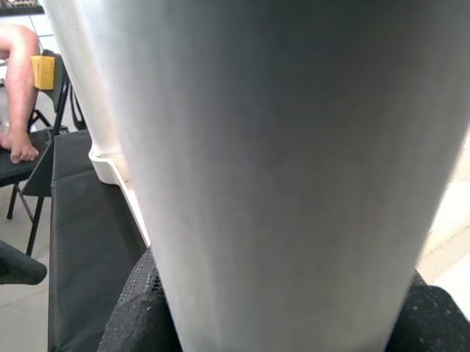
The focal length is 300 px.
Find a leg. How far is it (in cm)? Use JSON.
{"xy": [272, 169], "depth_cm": 4.9}
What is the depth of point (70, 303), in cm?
23.6
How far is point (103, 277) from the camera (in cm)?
25.2
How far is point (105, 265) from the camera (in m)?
0.262
